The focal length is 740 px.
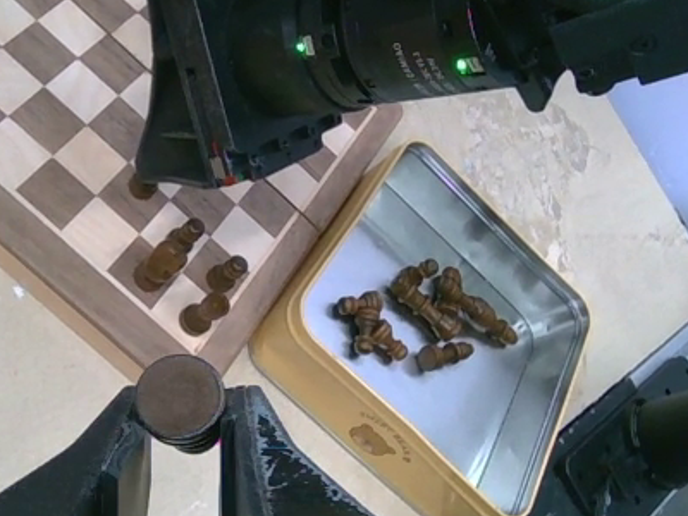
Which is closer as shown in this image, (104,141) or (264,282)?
(104,141)

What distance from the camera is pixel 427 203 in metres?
0.534

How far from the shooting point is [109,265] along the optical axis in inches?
14.53

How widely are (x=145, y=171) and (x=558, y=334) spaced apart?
32.3cm

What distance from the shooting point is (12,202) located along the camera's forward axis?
1.151ft

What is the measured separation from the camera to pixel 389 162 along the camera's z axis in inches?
18.89

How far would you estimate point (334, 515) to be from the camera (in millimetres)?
81

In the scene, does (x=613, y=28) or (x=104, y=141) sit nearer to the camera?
(x=613, y=28)

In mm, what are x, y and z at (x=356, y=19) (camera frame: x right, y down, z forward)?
(3, -79, 251)

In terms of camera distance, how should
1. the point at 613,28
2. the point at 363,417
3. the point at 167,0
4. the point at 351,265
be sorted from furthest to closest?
1. the point at 351,265
2. the point at 363,417
3. the point at 167,0
4. the point at 613,28

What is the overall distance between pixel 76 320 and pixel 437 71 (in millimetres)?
220

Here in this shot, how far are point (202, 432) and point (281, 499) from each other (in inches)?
1.54

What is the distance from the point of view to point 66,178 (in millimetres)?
373

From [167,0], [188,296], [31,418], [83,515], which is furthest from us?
[188,296]

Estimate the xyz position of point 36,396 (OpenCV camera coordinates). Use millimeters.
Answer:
(-152, 69, 347)

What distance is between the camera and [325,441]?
43.8cm

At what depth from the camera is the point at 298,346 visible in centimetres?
39.6

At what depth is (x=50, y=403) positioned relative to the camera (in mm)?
350

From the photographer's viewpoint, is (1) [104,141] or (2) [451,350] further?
(2) [451,350]

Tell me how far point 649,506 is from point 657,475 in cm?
2.3

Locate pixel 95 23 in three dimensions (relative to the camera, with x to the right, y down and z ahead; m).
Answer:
(-0.146, -0.138, 0.420)

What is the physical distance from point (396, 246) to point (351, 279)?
0.050 m

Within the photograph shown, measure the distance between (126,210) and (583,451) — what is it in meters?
0.365
